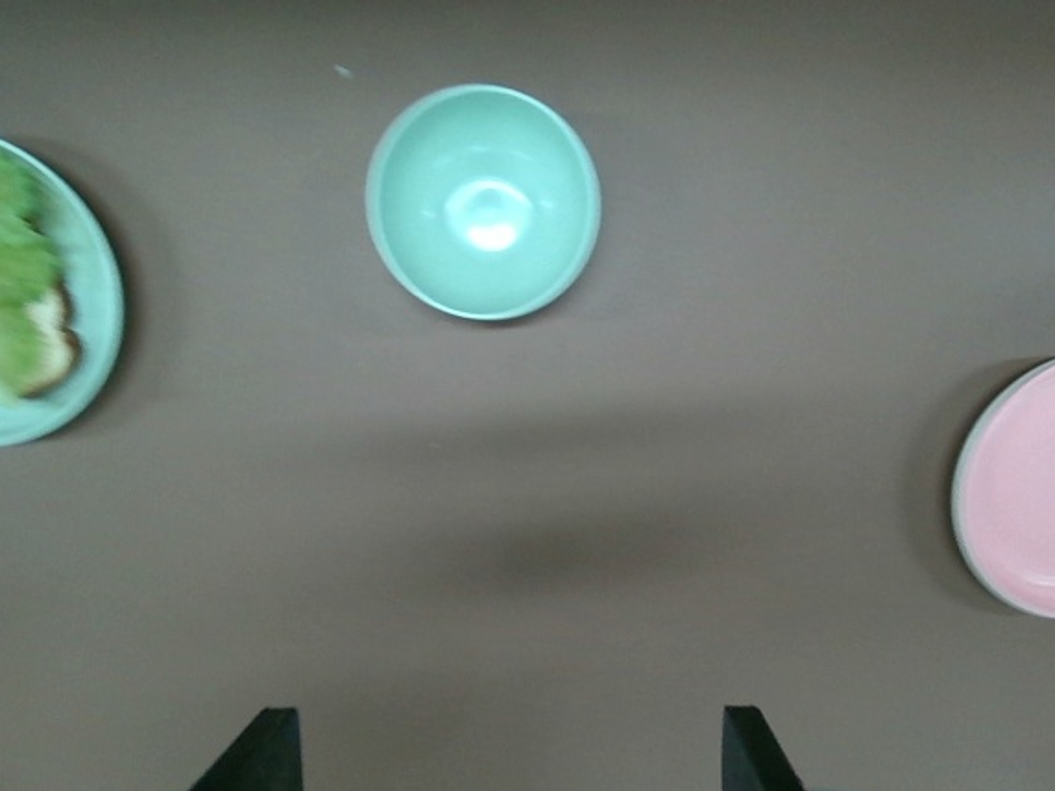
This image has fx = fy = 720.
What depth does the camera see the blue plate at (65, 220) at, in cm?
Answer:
approx. 45.8 cm
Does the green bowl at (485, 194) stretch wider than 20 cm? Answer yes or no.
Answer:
no
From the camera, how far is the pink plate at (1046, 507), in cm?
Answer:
approx. 51.8 cm
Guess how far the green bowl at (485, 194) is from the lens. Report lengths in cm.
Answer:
approx. 46.0 cm
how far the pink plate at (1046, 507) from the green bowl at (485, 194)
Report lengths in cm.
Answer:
approx. 45.7 cm
